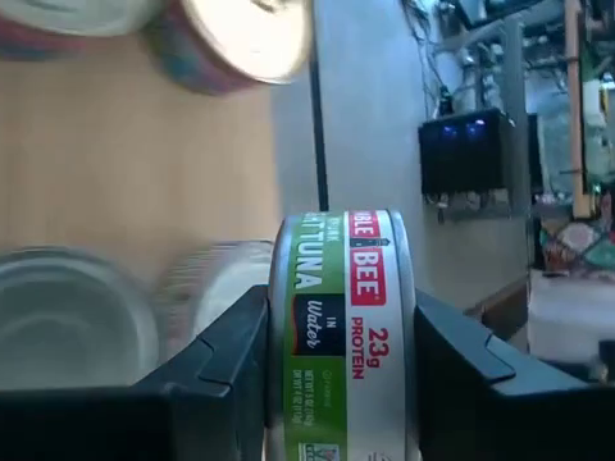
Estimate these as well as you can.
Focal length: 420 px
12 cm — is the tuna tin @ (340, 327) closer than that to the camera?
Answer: Yes.
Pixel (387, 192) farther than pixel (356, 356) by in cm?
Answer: 230.8
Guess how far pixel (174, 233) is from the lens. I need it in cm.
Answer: 20.7
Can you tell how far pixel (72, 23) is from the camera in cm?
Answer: 14.8
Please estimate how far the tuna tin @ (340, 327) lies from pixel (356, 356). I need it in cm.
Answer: 0.7
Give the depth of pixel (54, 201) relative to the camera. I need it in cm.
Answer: 16.5
